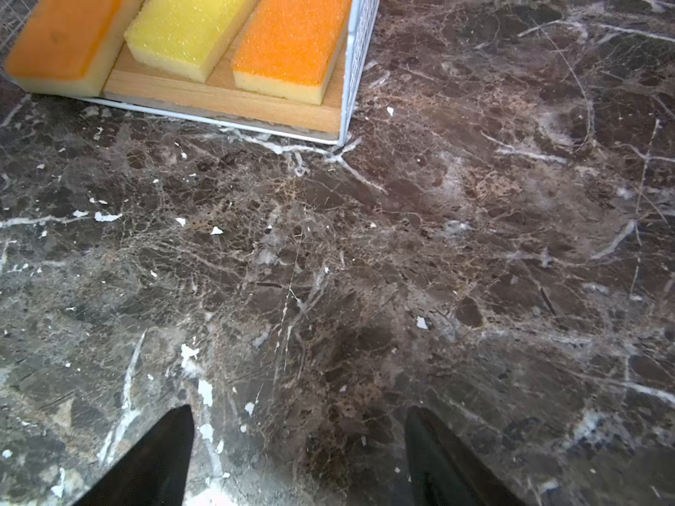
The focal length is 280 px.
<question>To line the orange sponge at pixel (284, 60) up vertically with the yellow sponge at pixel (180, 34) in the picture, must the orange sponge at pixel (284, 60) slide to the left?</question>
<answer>yes</answer>
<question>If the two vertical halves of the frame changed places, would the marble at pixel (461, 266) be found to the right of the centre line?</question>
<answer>no</answer>
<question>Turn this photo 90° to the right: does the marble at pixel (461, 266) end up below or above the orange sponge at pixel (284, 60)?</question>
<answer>below</answer>
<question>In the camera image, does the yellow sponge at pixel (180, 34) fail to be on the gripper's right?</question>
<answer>yes</answer>
